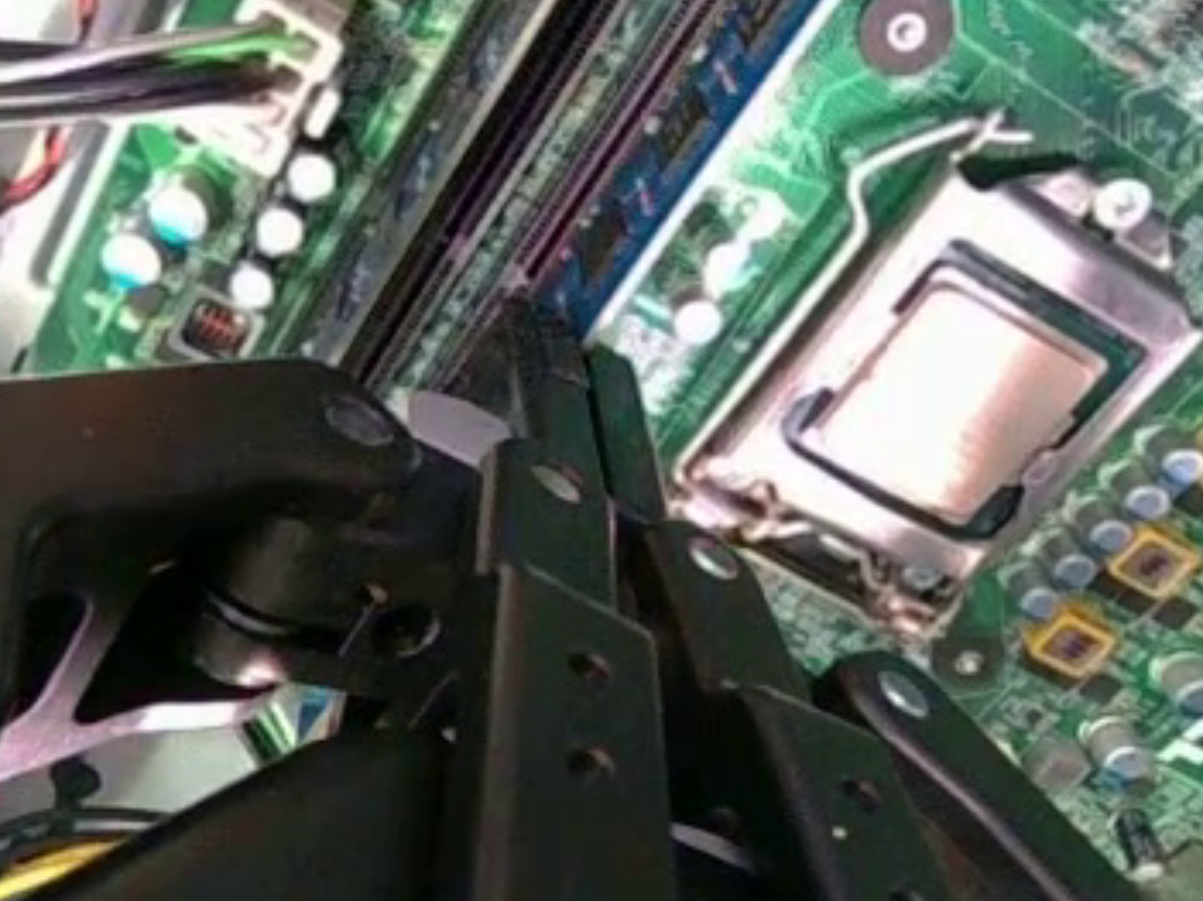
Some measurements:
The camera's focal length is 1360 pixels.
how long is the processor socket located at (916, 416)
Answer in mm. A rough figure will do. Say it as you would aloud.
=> sixty-five millimetres
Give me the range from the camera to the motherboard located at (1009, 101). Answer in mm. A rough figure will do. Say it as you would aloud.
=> one hundred seventy-four millimetres
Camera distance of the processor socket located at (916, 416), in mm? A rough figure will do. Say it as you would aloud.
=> one hundred ninety-three millimetres
